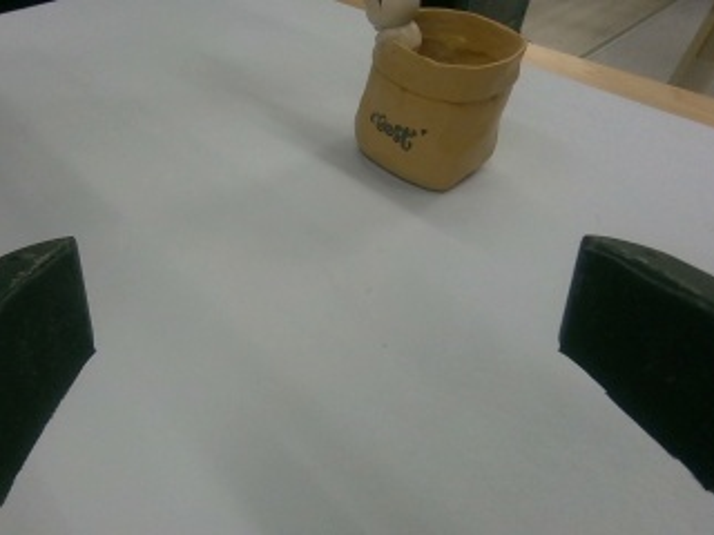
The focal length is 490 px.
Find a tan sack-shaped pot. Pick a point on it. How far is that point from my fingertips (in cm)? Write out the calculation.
Where the fingertips would meet: pixel (329, 296), depth ≈ 11.2 cm
Tan sack-shaped pot: pixel (438, 88), depth ≈ 24.3 cm
Ahead = object depth - fingertip depth = 24.3 - 11.2 = 13.1 cm
Right of the fingertips ≈ 6.5 cm
Down from the fingertips ≈ -9.7 cm
Straight-line distance = √(ahead² + right² + down²) = √(13.1² + 6.5² + (-9.7)²) = 17.5 cm
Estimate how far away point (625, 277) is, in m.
0.074
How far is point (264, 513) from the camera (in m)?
0.166
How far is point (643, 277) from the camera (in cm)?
7.1
